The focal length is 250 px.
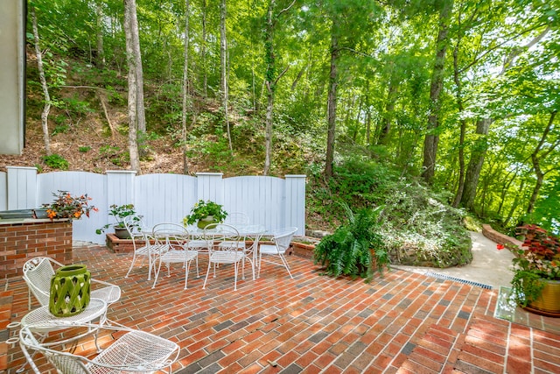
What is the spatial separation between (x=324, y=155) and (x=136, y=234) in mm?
6363

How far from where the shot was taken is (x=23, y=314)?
7.84ft

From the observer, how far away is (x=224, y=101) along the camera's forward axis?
30.6 ft

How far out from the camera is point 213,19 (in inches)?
400

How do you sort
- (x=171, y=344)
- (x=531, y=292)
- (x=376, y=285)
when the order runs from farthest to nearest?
(x=376, y=285), (x=531, y=292), (x=171, y=344)

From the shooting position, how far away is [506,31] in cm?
706

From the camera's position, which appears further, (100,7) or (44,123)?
(100,7)

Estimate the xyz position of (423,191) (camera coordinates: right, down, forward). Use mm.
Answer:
(3928, 120, 6746)

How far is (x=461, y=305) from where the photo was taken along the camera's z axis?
9.05ft

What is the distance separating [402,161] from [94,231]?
9.73m

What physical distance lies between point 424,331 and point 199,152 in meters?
8.09

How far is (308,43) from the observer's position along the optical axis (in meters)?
6.65

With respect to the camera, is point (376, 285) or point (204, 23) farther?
point (204, 23)

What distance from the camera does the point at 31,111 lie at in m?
8.14

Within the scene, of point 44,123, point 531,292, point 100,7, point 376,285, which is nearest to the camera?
point 531,292

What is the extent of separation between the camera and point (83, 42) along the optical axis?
995 cm

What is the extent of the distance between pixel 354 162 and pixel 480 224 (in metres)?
5.08

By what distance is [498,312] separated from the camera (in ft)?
8.39

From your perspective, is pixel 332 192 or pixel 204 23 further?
pixel 204 23

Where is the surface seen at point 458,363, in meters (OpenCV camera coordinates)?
(1.18, 1.16, 1.62)

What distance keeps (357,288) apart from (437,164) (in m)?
9.92

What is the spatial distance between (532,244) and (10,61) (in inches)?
186

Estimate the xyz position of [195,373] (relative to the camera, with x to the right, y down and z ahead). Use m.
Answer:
(-0.57, 1.26, 1.67)
